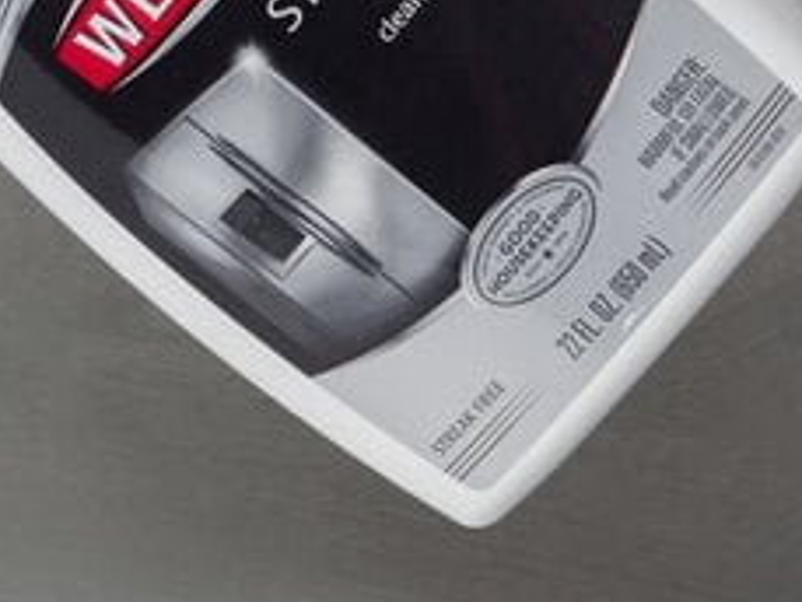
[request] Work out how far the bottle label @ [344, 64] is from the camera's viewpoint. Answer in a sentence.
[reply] From the lens, the bottle label @ [344, 64] is about 25.6in away.
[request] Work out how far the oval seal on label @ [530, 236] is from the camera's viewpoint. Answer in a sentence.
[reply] From the lens, the oval seal on label @ [530, 236] is about 26.0in away.
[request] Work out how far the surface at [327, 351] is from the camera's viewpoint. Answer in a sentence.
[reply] From the lens, the surface at [327, 351] is about 26.3in away.
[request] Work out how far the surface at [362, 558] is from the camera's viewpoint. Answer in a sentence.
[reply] From the lens, the surface at [362, 558] is about 29.0in away.
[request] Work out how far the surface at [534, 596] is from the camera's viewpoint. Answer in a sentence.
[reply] From the lens, the surface at [534, 596] is about 28.9in away.
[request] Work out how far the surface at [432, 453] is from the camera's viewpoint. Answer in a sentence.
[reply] From the lens, the surface at [432, 453] is about 26.6in away.
